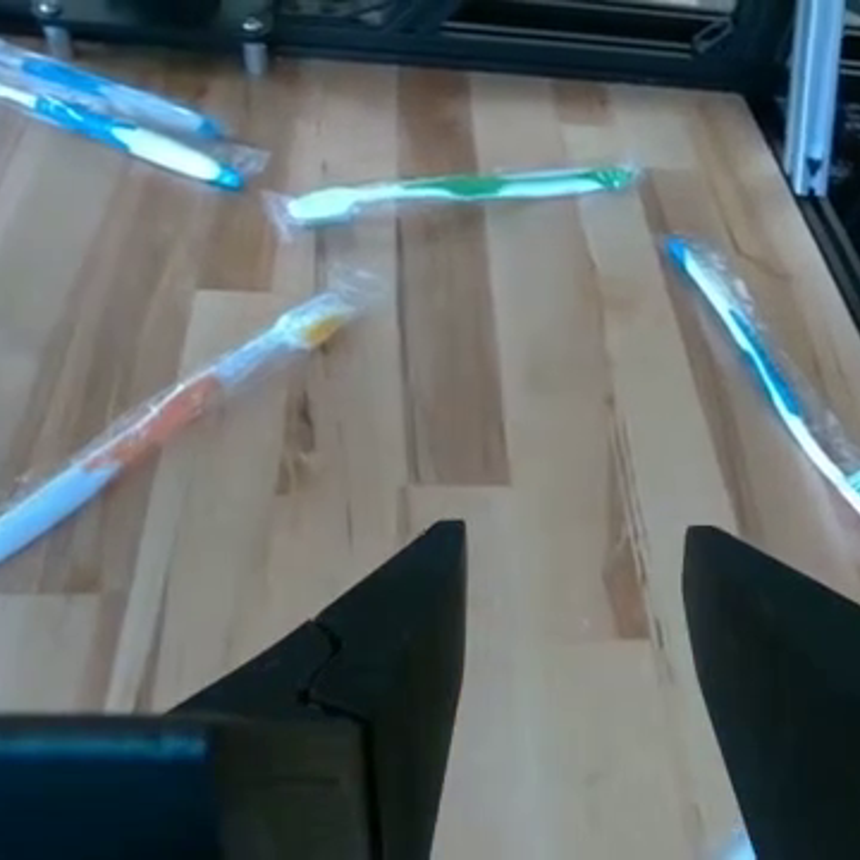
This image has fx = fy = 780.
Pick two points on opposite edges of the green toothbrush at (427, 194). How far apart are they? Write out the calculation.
True span ≈ 19.6 cm
Edge pixels: (282, 211), (636, 170)
Apparent span = √((636 − 282)² + (211 − 170)²) = 356 px
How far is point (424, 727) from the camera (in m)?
0.077
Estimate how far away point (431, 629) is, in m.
0.078
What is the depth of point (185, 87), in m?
0.433
